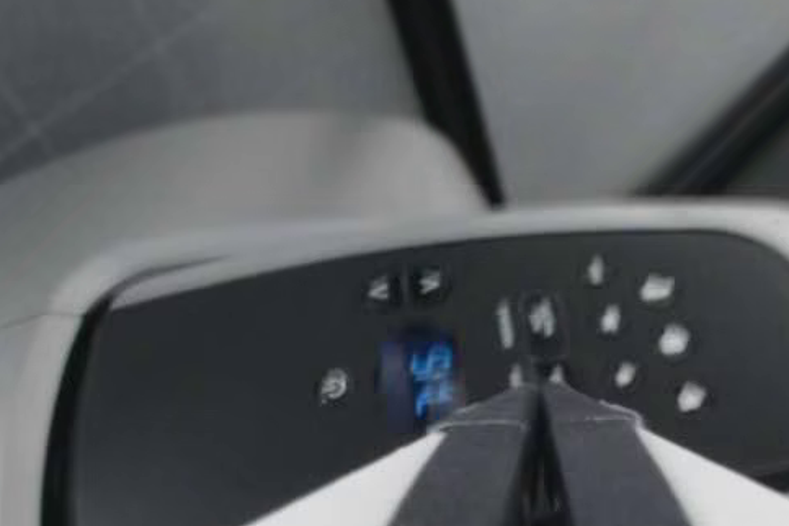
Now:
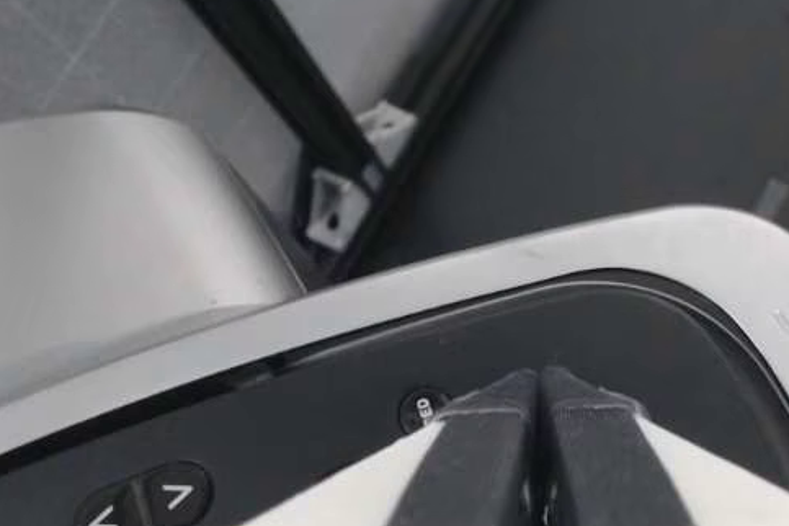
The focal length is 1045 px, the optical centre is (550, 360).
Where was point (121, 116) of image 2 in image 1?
[421, 136]
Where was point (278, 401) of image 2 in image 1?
[505, 251]
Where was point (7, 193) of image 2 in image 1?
[346, 152]
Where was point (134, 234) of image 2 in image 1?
[418, 189]
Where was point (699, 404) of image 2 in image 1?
[777, 306]
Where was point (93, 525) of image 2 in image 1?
[373, 294]
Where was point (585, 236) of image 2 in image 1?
[716, 209]
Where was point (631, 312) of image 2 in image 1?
[740, 250]
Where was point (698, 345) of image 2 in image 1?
[781, 276]
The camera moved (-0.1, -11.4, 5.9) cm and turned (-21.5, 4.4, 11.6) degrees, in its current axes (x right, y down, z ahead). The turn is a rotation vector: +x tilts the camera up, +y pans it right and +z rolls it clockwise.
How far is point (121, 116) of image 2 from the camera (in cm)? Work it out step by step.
Match in image 1: (421, 136)
Lens distortion: small
Without the rotation = (421, 136) rotated by (21.5, -4.4, -11.6) degrees = (214, -291)
Parallax in y = -291 − 116 = -407 px
Pixels from centre = -291 − 360 = -651 px
Depth = (focal length × move down − pixels from centre × move ahead) / parallax = (1045 × (-11.4) − (-651) × 5.9) / (-407) = (-11913 − (-3840.9)) / (-407) = -8072.1 / (-407) = 19.8 cm
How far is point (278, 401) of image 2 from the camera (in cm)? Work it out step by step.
Match in image 1: (505, 251)
Lens distortion: small
Without the rotation = (505, 251) rotated by (21.5, -4.4, -11.6) degrees = (346, -160)
Parallax in y = -160 − 401 = -561 px
Pixels from centre = -160 − 360 = -520 px
Depth = (focal length × move down − pixels from centre × move ahead) / parallax = (1045 × (-11.4) − (-520) × 5.9) / (-561) = (-11913 − (-3068)) / (-561) = -8845 / (-561) = 15.8 cm
